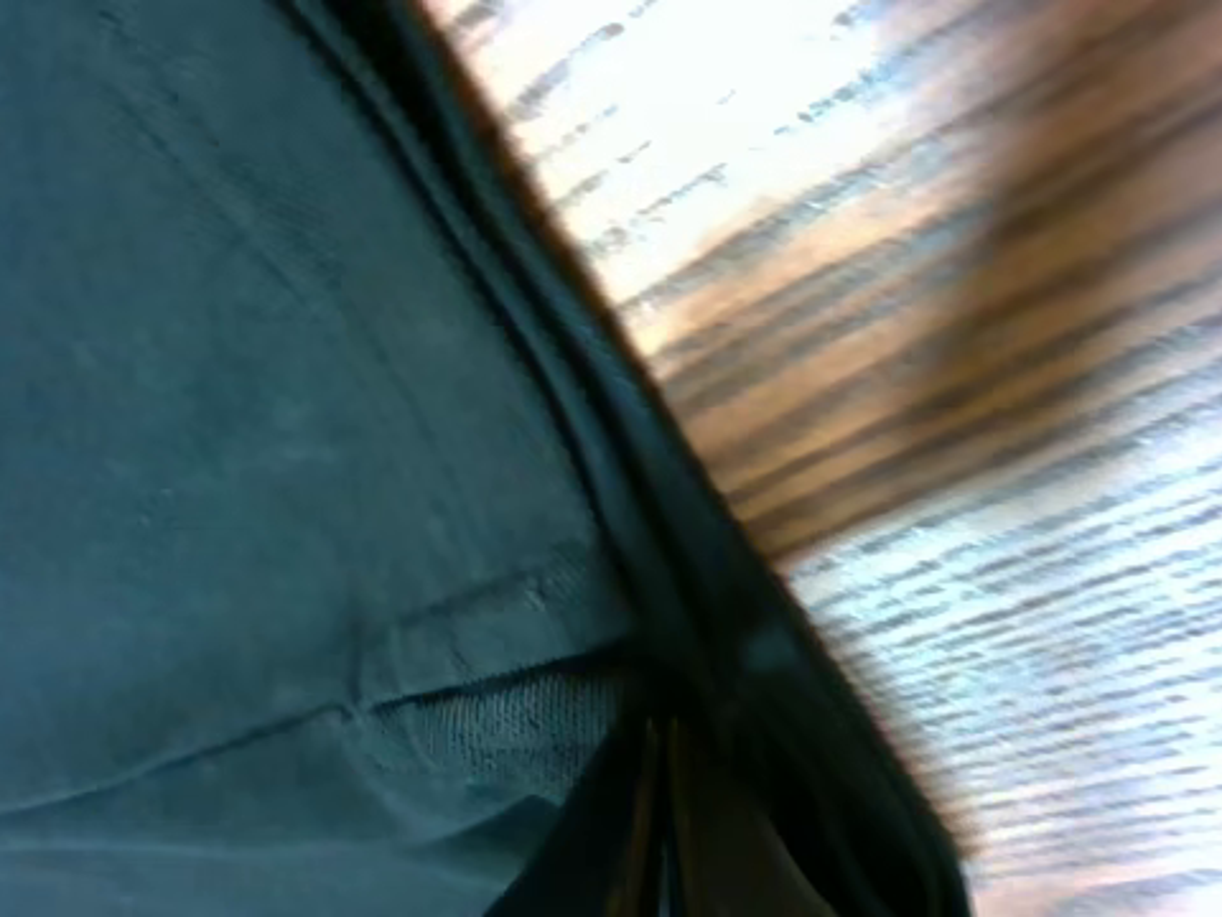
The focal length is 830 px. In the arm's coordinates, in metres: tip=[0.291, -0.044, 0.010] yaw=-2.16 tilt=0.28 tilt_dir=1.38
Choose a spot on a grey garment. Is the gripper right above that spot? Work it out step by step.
Grey garment: pixel (222, 523)
Spot straight below the gripper: (692, 655)
Gap right in the picture ~ -0.073 m
Gap up in the picture ~ 0.005 m
Picture right, in the arm's axes = (cos(yaw), sin(yaw)) = (cos(-2.16), sin(-2.16)) = (-0.556, -0.831)
Picture up, in the arm's axes = (-sin(yaw), cos(yaw)) = (0.831, -0.556)
Move = gap right * picture right + gap up * picture up = -0.073 * (-0.556, -0.831) + 0.005 * (0.831, -0.556) = (0.045, 0.058) m
New position = tip + move = (0.291, -0.044) + (0.045, 0.058) = (0.336, 0.014) m
Length of the move = sqrt(0.045**2 + 0.058**2) = 0.073 m
Lined up (within 0.02 m)? 0.073 >= 0.02, so no
